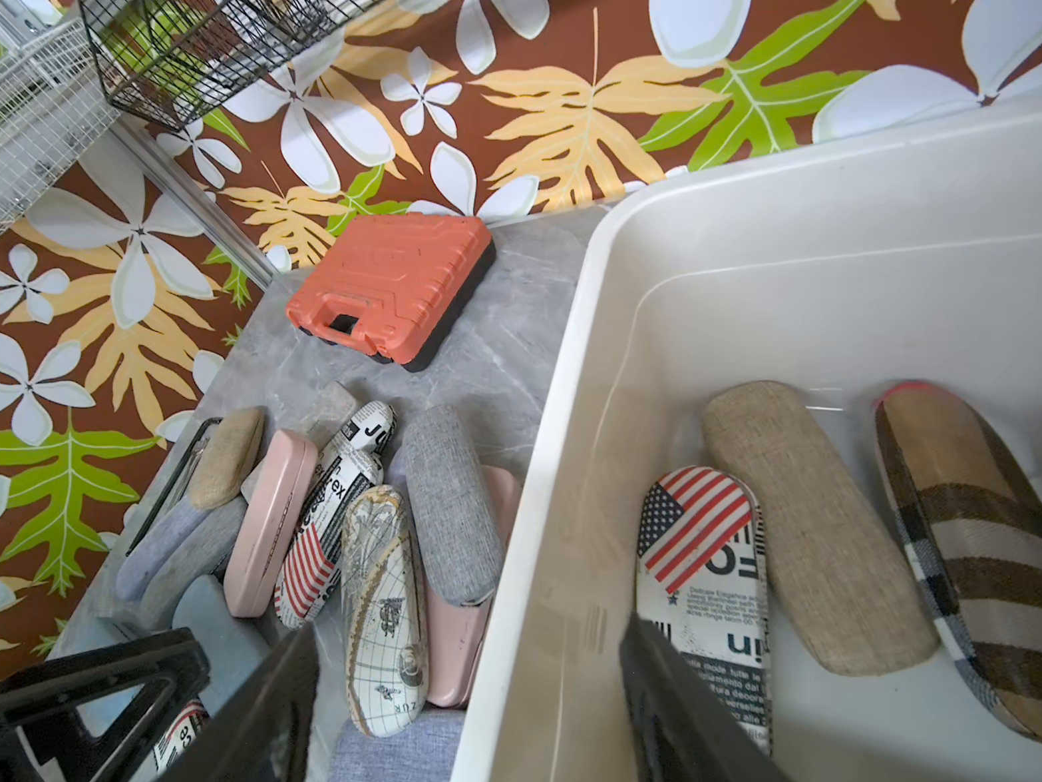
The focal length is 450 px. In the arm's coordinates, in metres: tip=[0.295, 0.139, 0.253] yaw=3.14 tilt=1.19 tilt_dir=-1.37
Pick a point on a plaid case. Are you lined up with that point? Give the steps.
Plaid case: at (981, 567)
Going straight down, the gripper lands at: (646, 741)
Error right in the image ~ 0.160 m
Error up in the image ~ 0.049 m
Image right, in the arm's axes = (cos(yaw), sin(yaw)) = (cos(3.14), sin(3.14)) = (-1.000, 0.002)
Image up, in the arm's axes = (-sin(yaw), cos(yaw)) = (-0.002, -1.000)
Move = error right * image right + error up * image up = 0.160 * (-1.000, 0.002) + 0.049 * (-0.002, -1.000) = (-0.160, -0.049) m
Goal = tip + move = (0.295, 0.139) + (-0.160, -0.049) = (0.135, 0.090) m
Length of the move = sqrt((-0.160)**2 + (-0.049)**2) = 0.167 m
Lined up (within 0.02 m)? 0.167 >= 0.02, so no
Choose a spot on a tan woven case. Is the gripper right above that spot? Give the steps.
Tan woven case: at (808, 527)
Going straight down, the gripper lands at: (646, 741)
Error right in the image ~ 0.112 m
Error up in the image ~ 0.084 m
Image right, in the arm's axes = (cos(yaw), sin(yaw)) = (cos(3.14), sin(3.14)) = (-1.000, 0.002)
Image up, in the arm's axes = (-sin(yaw), cos(yaw)) = (-0.002, -1.000)
Move = error right * image right + error up * image up = 0.112 * (-1.000, 0.002) + 0.084 * (-0.002, -1.000) = (-0.112, -0.084) m
Goal = tip + move = (0.295, 0.139) + (-0.112, -0.084) = (0.183, 0.055) m
Length of the move = sqrt((-0.112)**2 + (-0.084)**2) = 0.140 m
Lined up (within 0.02 m)? 0.140 >= 0.02, so no
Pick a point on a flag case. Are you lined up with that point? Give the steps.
Flag case: at (705, 573)
Going straight down, the gripper lands at: (646, 741)
Error right in the image ~ 0.055 m
Error up in the image ~ 0.065 m
Image right, in the arm's axes = (cos(yaw), sin(yaw)) = (cos(3.14), sin(3.14)) = (-1.000, 0.002)
Image up, in the arm's axes = (-sin(yaw), cos(yaw)) = (-0.002, -1.000)
Move = error right * image right + error up * image up = 0.055 * (-1.000, 0.002) + 0.065 * (-0.002, -1.000) = (-0.055, -0.065) m
Goal = tip + move = (0.295, 0.139) + (-0.055, -0.065) = (0.240, 0.074) m
Length of the move = sqrt((-0.055)**2 + (-0.065)**2) = 0.085 m
Lined up (within 0.02 m)? 0.085 >= 0.02, so no
